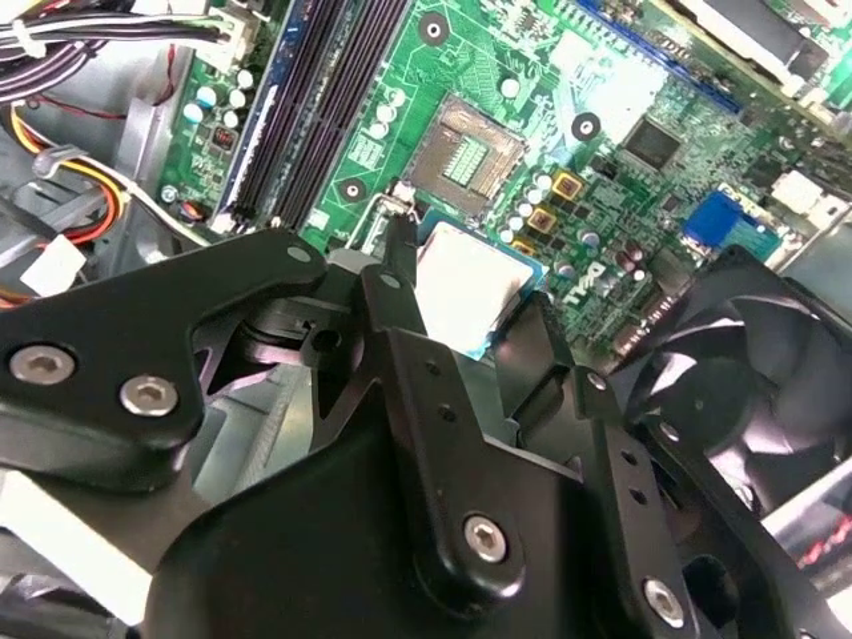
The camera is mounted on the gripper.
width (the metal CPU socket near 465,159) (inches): 1.6
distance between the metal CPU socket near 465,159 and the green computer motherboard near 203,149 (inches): 4.6
